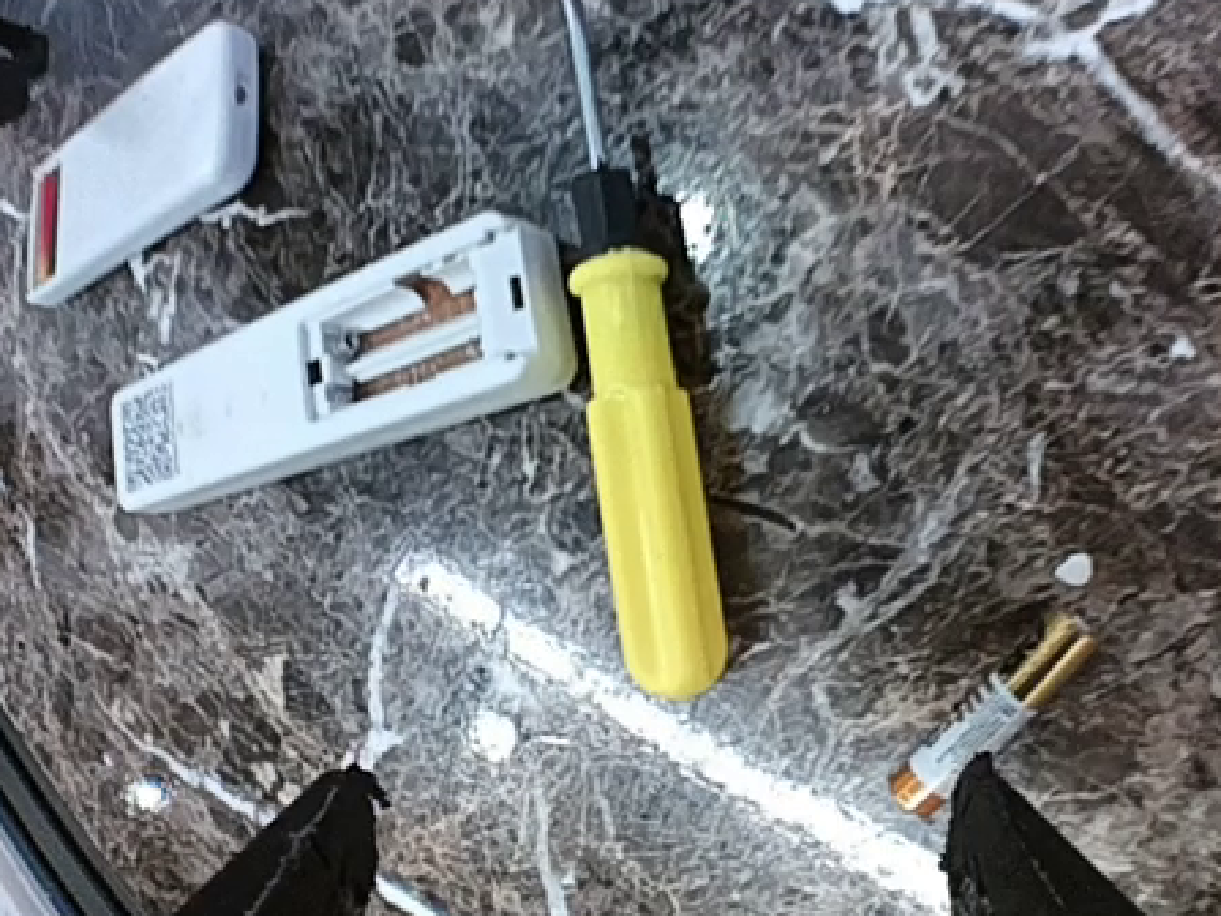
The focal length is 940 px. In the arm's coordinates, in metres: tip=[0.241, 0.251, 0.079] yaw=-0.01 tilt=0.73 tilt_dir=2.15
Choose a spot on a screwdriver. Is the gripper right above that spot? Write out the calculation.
Screwdriver: pixel (639, 413)
Spot straight below the gripper: (842, 695)
Gap right in the image: about -0.033 m
Gap up in the image: about 0.052 m
Image right, in the arm's axes = (cos(yaw), sin(yaw)) = (cos(-0.01), sin(-0.01)) = (1.000, -0.010)
Image up, in the arm's axes = (-sin(yaw), cos(yaw)) = (0.010, 1.000)
Move = gap right * image right + gap up * image up = -0.033 * (1.000, -0.010) + 0.052 * (0.010, 1.000) = (-0.032, 0.052) m
Target = tip + move = (0.241, 0.251) + (-0.032, 0.052) = (0.209, 0.303) m
Distance to move = sqrt((-0.032)^2 + 0.052^2) = 0.061 m
Lined up (within 0.02 m)? 0.061 >= 0.02, so no
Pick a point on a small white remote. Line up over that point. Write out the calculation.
Small white remote: pixel (173, 148)
Spot straight below the gripper: (842, 695)
Gap right in the image: about -0.185 m
Gap up in the image: about 0.132 m
Image right, in the arm's axes = (cos(yaw), sin(yaw)) = (cos(-0.01), sin(-0.01)) = (1.000, -0.010)
Image up, in the arm's axes = (-sin(yaw), cos(yaw)) = (0.010, 1.000)
Move = gap right * image right + gap up * image up = -0.185 * (1.000, -0.010) + 0.132 * (0.010, 1.000) = (-0.184, 0.134) m
Target = tip + move = (0.241, 0.251) + (-0.184, 0.134) = (0.057, 0.385) m
Distance to move = sqrt((-0.184)^2 + 0.134^2) = 0.228 m
Lined up before the move (within 0.02 m)? 0.228 >= 0.02, so no
